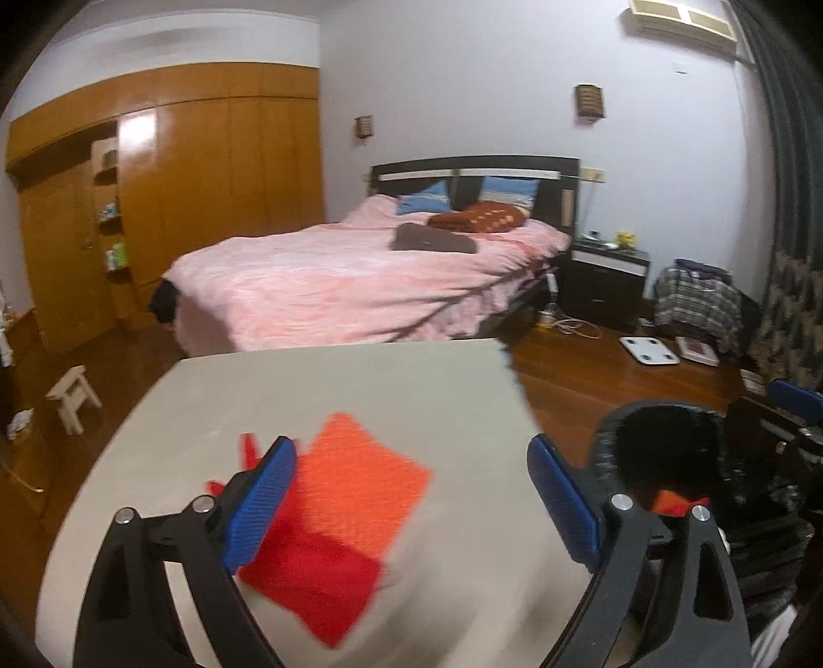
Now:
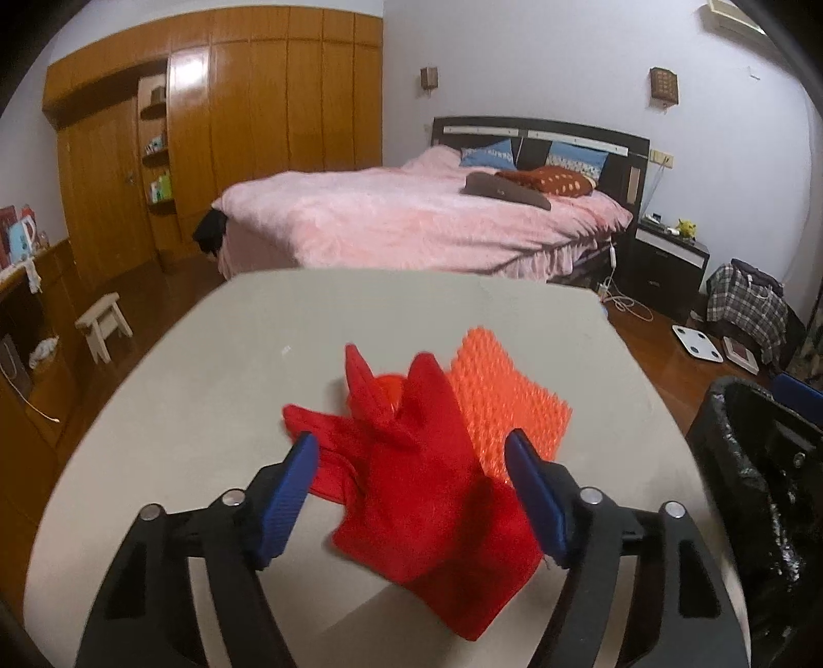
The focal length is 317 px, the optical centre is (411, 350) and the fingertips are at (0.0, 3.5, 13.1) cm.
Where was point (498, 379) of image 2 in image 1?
[353, 455]
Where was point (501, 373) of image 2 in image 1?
[357, 449]
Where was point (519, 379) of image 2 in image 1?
[375, 453]
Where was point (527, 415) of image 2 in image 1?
[379, 484]
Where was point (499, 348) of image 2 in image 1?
[357, 426]
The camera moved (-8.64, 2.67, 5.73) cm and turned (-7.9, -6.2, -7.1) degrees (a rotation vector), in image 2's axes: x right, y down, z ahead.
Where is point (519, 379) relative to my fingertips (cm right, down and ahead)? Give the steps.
Match in image 1: (375, 453)
Lens distortion: small
Corrected for the turn = (375, 453) rotated by (7.9, 6.2, 7.1) degrees = (401, 403)
Shift in x = 401 − 519 = -118 px
Pixels from centre = 401 − 411 = -10 px
Depth = (focal length × move right − pixels from centre × move ahead) / shift = (317 × (-8.64) − (-10) × 5.73) / (-118) = (-2738.88 − (-57.3)) / (-118) = -2681.58 / (-118) = 22.7 cm
Right of the camera ≈ 8.1 cm
Down from the camera ≈ 2.2 cm
Offset = (right, down, depth) − fingertips = (8.1, 2.2, 22.7) − (0.0, 3.5, 13.1) = (8.1, -1.3, 9.6) cm
Between the fingers? no
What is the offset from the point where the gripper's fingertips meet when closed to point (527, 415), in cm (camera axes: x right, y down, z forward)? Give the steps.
Match in image 1: (379, 484)
Lens distortion: too large to triangulate
Depth by eye ≈ 19.4 cm
Right of the camera ≈ 7.6 cm
Down from the camera ≈ 4.3 cm
Offset = (right, down, depth) − fingertips = (7.6, 4.3, 19.4) − (0.0, 3.5, 13.1) = (7.6, 0.8, 6.3) cm
Between the fingers? no
